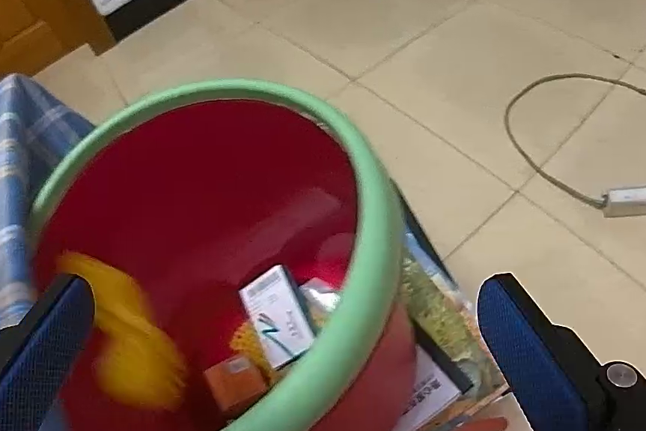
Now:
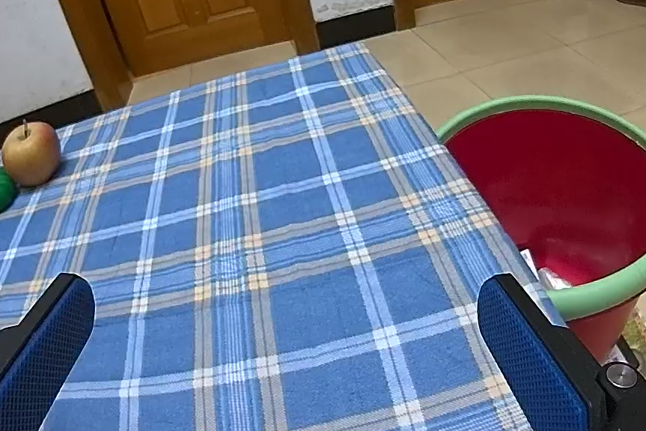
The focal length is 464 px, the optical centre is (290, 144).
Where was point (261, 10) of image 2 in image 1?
[51, 20]
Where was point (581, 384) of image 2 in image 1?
on the gripper
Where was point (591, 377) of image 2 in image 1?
on the gripper
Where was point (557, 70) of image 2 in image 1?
out of view
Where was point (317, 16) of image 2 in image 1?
[103, 9]
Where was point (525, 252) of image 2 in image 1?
[273, 269]
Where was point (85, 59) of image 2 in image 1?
out of view
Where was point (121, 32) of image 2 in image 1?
out of view
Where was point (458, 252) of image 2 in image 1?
out of view
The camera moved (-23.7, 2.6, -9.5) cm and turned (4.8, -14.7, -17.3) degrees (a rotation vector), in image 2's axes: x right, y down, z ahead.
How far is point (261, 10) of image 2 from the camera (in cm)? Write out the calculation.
In image 1: (51, 20)
Lens distortion: too large to triangulate
Depth ≈ 203.8 cm
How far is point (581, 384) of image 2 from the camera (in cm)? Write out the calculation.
In image 1: it moves with the camera, so can't triangulate
Depth ≈ 6.0 cm
